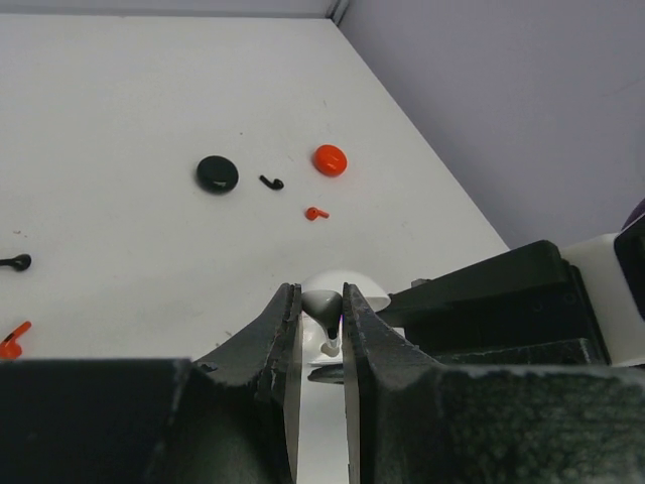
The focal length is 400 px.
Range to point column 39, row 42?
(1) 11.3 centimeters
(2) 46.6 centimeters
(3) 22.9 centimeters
2
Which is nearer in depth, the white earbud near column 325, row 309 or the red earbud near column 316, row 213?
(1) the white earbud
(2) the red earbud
1
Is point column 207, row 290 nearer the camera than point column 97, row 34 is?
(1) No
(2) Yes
2
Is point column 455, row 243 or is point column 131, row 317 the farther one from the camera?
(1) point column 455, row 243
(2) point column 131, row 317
1
